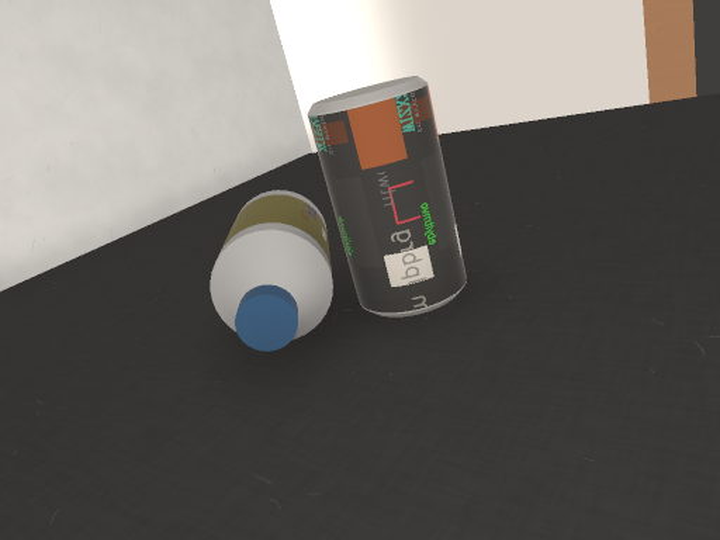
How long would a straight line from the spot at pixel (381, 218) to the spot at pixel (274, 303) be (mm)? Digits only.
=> 71
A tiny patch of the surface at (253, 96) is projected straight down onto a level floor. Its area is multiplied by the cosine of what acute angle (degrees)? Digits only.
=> 90
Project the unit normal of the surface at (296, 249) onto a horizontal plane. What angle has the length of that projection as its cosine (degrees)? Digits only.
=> 36
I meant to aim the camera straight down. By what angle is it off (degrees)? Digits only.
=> 70
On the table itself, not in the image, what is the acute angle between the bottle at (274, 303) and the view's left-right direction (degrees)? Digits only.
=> 85
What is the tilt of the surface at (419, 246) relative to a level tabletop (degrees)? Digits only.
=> 90
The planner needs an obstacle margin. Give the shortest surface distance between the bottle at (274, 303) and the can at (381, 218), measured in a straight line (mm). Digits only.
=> 10
